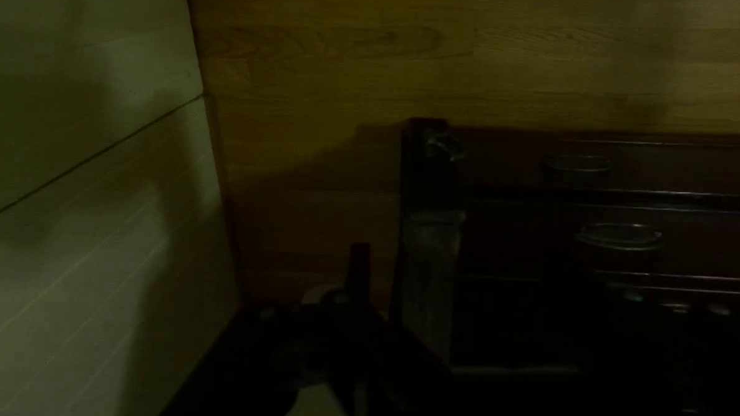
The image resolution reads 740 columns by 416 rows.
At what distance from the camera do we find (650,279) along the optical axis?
0.444m

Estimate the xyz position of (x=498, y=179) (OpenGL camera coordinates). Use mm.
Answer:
(176, 39, -626)

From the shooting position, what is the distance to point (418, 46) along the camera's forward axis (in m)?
0.865

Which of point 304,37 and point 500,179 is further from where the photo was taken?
point 304,37

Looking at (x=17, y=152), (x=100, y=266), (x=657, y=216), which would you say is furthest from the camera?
(x=100, y=266)

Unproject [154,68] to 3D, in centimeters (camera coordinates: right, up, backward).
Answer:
(-36.0, 23.4, -77.2)

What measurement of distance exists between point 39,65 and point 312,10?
46.8 centimetres

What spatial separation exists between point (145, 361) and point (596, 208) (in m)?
0.747

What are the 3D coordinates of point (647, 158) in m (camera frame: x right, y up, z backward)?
(0.425, 0.076, -0.694)

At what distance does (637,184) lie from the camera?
61.1 centimetres

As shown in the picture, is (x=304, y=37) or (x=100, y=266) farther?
(x=304, y=37)

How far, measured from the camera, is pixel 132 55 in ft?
2.341

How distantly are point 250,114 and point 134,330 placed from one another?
47.2 centimetres

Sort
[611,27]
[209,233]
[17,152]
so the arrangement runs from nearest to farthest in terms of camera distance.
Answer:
[17,152] < [611,27] < [209,233]

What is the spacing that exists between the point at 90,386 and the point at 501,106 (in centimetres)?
83.2

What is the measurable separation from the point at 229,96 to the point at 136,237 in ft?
1.181

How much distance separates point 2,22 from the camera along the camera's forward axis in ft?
1.615

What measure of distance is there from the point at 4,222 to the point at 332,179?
609 millimetres

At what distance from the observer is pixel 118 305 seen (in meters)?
0.706

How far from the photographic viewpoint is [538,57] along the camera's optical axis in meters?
0.847

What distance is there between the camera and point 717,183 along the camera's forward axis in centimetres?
60.8

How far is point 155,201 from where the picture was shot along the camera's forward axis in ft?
2.603
